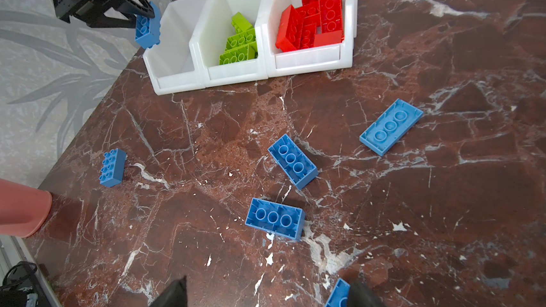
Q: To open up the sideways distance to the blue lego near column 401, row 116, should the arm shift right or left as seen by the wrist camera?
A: left
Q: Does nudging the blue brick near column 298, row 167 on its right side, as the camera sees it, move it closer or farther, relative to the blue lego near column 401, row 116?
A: farther
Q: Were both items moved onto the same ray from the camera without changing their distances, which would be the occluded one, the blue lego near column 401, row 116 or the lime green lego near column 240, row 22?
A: the lime green lego
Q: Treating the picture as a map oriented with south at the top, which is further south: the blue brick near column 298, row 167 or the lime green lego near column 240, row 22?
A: the lime green lego
